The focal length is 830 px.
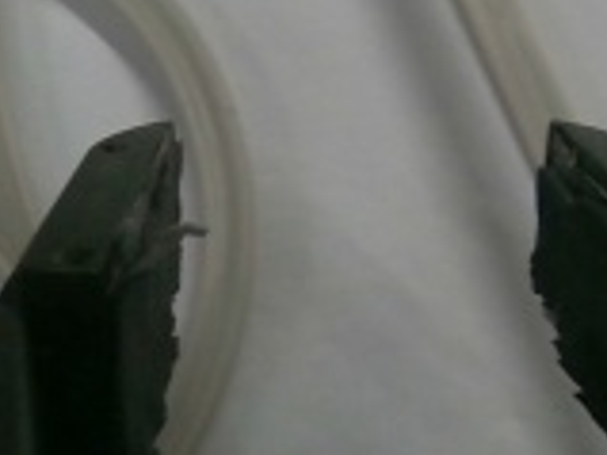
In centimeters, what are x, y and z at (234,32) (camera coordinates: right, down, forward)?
(-1.4, -4.0, 16.9)

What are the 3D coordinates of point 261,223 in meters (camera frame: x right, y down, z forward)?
(-0.008, -0.001, 0.163)

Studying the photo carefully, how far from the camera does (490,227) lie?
166 mm

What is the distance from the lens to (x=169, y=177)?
0.334ft

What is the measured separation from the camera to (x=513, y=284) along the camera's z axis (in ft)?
0.539

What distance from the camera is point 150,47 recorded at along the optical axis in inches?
6.59

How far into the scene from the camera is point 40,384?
75 mm

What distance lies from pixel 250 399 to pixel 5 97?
7.7cm

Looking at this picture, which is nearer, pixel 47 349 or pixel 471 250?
pixel 47 349

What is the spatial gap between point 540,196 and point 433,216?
2.09 inches

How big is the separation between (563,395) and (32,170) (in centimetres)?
11.1

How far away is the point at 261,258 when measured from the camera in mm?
162

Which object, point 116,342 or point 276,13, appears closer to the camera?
point 116,342

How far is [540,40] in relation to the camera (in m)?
0.172

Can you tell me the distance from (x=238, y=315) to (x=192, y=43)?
0.181 feet

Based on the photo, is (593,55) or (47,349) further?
(593,55)

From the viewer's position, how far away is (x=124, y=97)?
0.166 metres

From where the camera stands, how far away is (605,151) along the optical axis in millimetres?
97

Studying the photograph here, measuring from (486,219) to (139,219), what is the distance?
0.098m

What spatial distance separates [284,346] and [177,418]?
24mm

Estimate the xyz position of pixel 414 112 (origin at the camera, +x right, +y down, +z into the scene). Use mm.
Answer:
(23, -24, 168)
